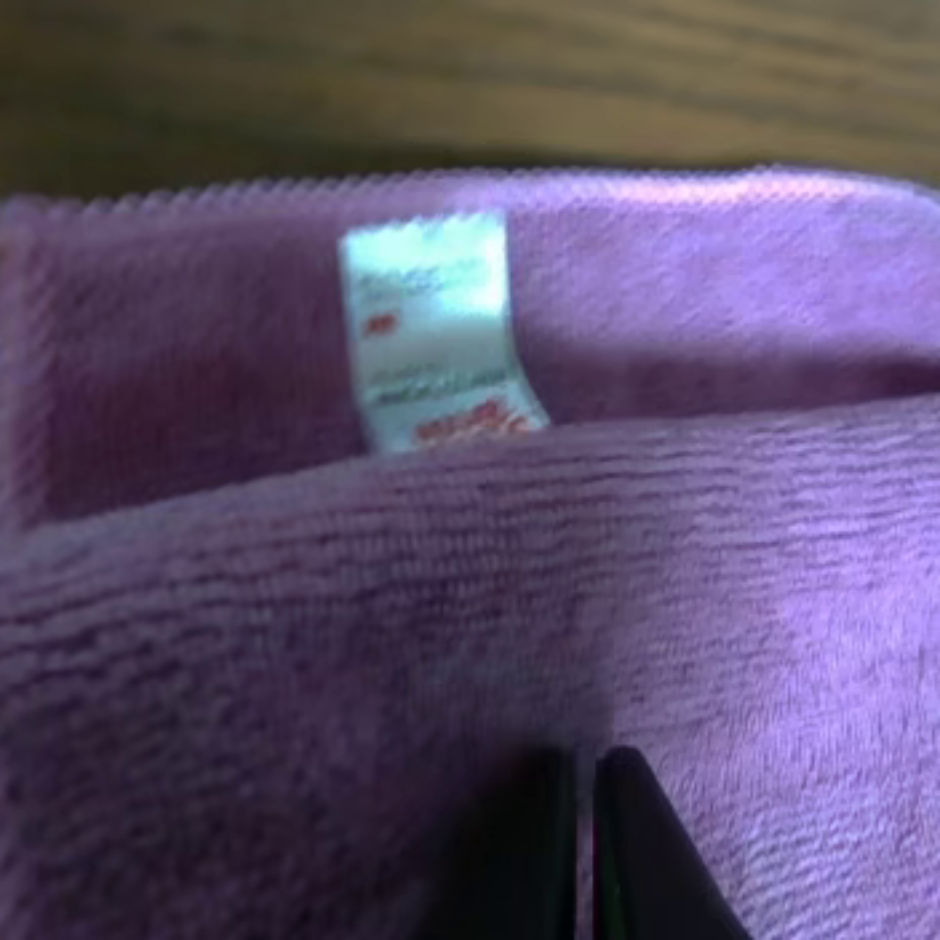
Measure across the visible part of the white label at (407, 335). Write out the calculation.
Actual size ≈ 2.0 cm
Edges: (350, 345), (508, 319)
Size in pixels = √((508 - 350)² + (345 - 319)²) = 160 px
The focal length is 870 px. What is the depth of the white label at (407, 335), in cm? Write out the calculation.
Depth = focal length × actual size / size in pixels = 870 × 2.0 / 160 = 10.9 cm
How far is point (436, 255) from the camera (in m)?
0.104
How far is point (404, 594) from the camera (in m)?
0.085
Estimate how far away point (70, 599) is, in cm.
7.3
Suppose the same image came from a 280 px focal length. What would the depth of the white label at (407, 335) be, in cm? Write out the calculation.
Depth = focal length × actual size / size in pixels = 280 × 2.0 / 160 = 3.5 cm
